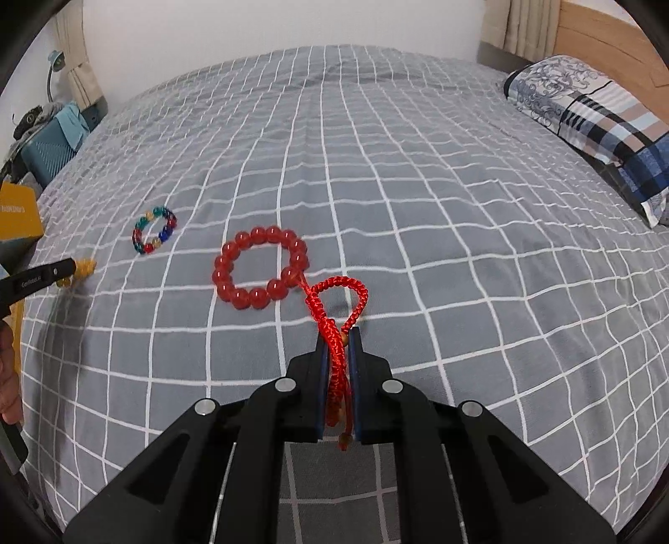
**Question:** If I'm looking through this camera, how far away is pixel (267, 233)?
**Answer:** The depth is 20.1 cm.

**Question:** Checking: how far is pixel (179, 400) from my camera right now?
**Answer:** It's about 12.5 cm away.

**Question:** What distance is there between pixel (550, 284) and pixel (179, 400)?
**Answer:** Around 29.3 cm, point to point.

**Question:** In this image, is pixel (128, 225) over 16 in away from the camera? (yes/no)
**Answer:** No

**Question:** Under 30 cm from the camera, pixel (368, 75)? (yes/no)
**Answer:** No

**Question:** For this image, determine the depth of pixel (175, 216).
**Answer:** About 22.7 cm from the camera.

